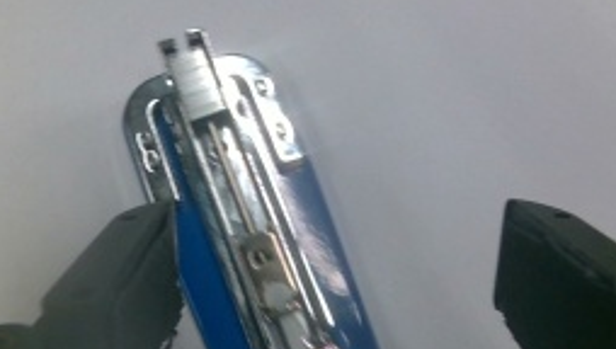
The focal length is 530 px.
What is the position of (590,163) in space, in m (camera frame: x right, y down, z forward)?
(0.104, -0.004, 0.197)

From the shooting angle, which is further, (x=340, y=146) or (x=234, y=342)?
(x=340, y=146)

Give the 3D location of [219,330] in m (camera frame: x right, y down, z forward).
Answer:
(-0.027, 0.048, 0.159)

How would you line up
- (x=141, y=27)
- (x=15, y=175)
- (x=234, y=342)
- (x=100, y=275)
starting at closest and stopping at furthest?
1. (x=100, y=275)
2. (x=234, y=342)
3. (x=15, y=175)
4. (x=141, y=27)

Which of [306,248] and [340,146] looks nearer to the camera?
[306,248]

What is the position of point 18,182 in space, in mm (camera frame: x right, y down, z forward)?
(-104, 3, 183)

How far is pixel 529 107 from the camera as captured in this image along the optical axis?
204 mm

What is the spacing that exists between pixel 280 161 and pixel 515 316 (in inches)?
3.82

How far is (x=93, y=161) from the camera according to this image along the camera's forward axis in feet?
0.616

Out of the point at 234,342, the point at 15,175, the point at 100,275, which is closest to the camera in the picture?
the point at 100,275

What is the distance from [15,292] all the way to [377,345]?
0.121m

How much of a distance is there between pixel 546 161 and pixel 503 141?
0.67 inches

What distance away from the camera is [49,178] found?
0.185m

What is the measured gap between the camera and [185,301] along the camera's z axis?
167 mm

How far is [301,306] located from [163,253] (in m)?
0.066

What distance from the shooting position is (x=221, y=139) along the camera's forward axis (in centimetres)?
16.3

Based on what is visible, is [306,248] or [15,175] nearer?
[306,248]

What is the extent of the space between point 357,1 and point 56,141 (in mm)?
128

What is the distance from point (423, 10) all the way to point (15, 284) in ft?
0.600

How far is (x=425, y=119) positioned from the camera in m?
0.200

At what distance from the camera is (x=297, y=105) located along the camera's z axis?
19.9cm

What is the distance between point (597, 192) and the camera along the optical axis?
0.634ft

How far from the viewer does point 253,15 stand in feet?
0.696
